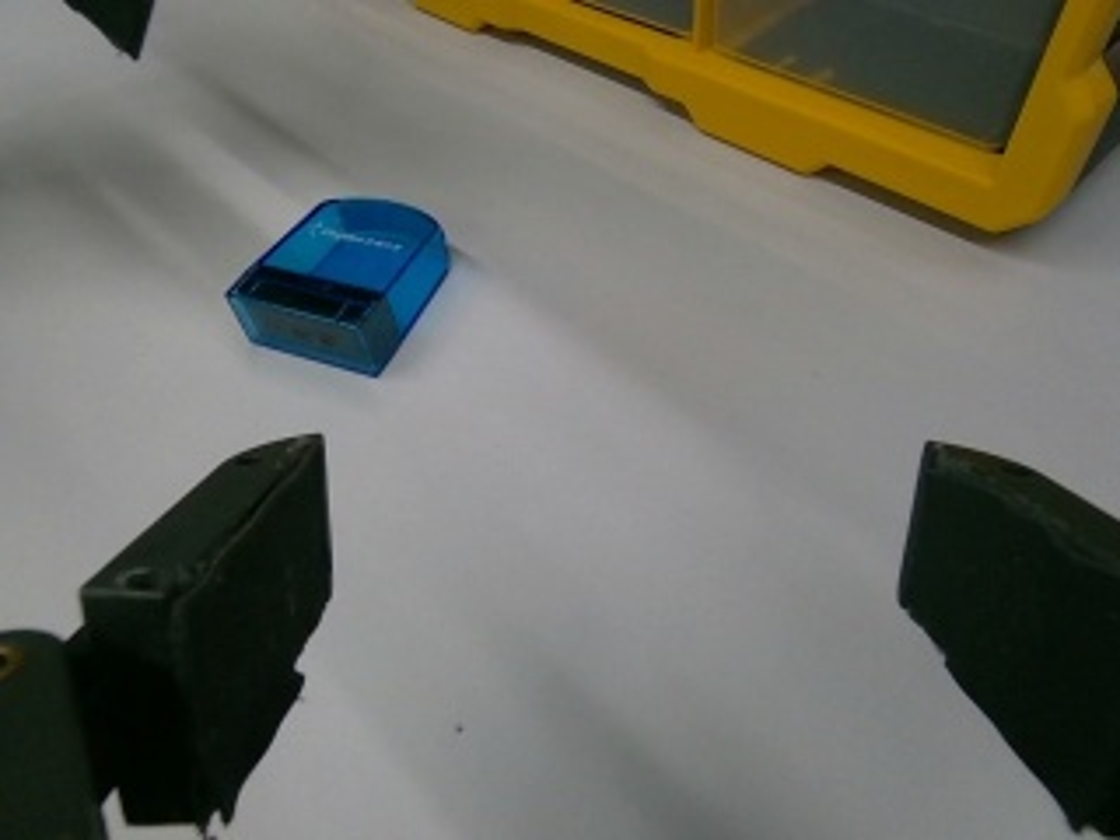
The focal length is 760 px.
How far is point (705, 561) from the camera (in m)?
0.184
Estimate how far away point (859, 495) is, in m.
0.191
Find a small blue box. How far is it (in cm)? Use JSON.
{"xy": [327, 302], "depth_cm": 23.0}
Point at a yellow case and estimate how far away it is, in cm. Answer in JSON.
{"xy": [806, 127], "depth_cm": 25.9}
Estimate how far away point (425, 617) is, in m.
0.183
